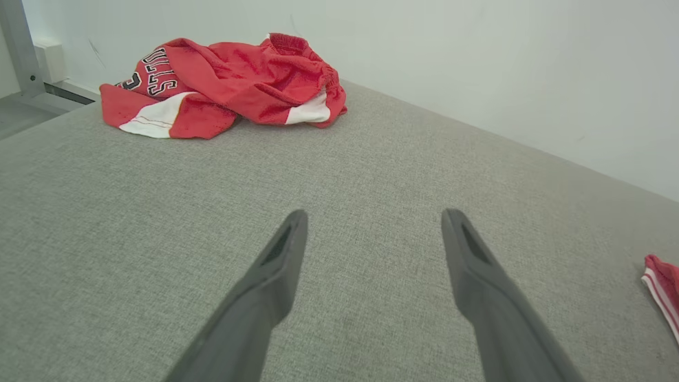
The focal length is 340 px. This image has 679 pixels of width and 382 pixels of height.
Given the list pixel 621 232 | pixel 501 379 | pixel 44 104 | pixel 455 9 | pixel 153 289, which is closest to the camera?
pixel 501 379

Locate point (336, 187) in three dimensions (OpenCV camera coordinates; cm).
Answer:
(-0.1, -0.3, 26.4)

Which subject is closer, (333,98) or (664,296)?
(664,296)

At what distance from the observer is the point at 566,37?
521 millimetres

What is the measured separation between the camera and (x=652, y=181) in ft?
1.898

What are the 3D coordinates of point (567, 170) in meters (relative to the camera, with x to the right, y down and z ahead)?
(0.290, -0.027, 0.396)

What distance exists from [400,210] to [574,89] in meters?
0.510

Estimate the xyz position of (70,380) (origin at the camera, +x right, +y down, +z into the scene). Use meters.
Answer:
(-0.123, 0.087, 0.153)

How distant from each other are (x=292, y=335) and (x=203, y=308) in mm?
50

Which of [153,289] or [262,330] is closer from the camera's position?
[262,330]

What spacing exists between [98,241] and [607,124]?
0.739 m

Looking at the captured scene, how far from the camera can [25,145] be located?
0.857 ft

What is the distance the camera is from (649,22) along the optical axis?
475mm

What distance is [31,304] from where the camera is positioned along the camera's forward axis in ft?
0.566

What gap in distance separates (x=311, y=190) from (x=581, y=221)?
25.4cm

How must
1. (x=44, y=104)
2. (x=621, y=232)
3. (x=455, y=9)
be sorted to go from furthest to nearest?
(x=44, y=104), (x=455, y=9), (x=621, y=232)

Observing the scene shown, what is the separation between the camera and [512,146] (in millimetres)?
417

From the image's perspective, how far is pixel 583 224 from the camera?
0.288 m

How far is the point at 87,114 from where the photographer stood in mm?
311

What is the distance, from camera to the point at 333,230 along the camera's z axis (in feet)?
0.756

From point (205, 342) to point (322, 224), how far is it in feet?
0.551

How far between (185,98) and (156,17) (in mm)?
551

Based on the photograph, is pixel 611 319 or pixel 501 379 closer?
pixel 501 379
